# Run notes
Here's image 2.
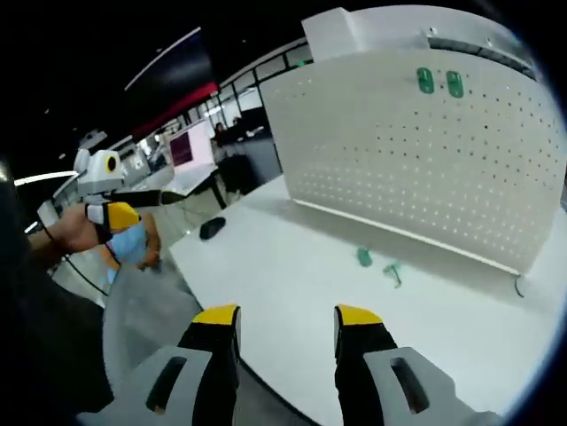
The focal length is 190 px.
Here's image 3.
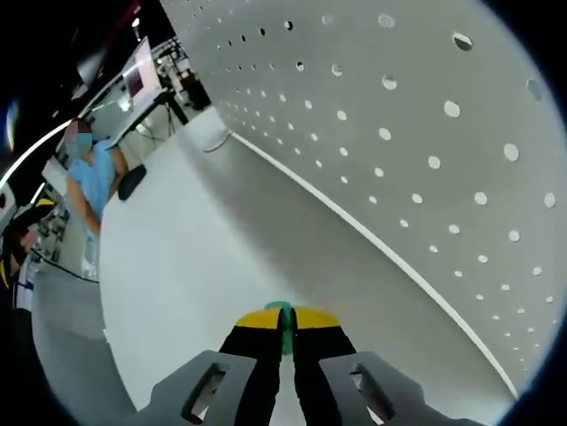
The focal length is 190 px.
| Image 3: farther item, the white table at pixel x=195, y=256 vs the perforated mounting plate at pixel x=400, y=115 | The white table. |
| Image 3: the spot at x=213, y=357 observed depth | 0.05 m. |
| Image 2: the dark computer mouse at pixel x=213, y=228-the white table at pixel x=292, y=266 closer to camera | The white table. |
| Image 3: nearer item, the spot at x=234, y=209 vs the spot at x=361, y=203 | The spot at x=361, y=203. |
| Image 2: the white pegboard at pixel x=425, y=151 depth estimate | 0.24 m. |
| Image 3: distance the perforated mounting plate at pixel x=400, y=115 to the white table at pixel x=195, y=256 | 0.21 m. |
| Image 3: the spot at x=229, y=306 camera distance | 0.15 m. |
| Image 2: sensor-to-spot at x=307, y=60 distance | 2.71 m. |
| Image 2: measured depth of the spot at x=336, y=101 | 0.30 m. |
